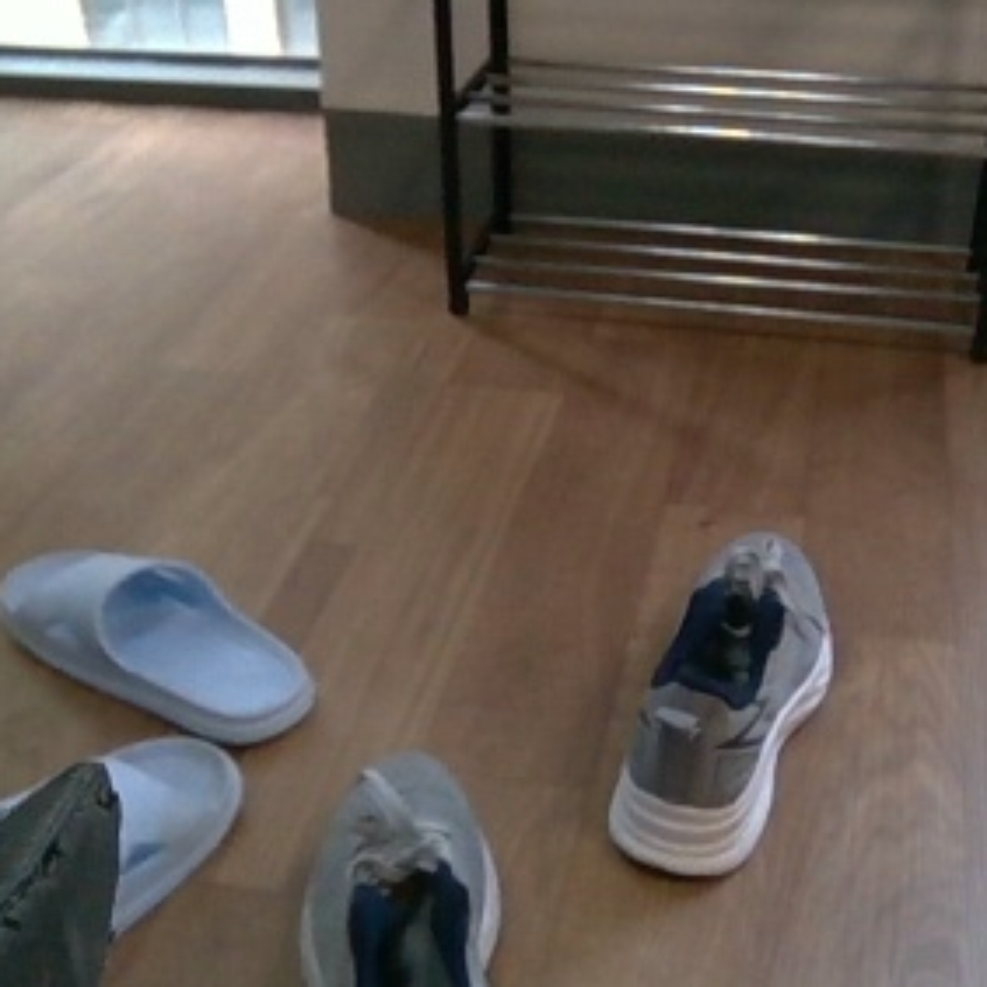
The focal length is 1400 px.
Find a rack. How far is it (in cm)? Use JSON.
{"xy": [897, 106], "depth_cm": 132.4}
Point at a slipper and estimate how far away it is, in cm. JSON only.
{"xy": [141, 631], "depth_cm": 84.2}
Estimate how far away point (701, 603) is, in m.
0.724
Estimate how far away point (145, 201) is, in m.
1.542
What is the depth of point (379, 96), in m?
1.431
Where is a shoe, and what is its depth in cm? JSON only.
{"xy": [407, 904], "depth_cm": 56.7}
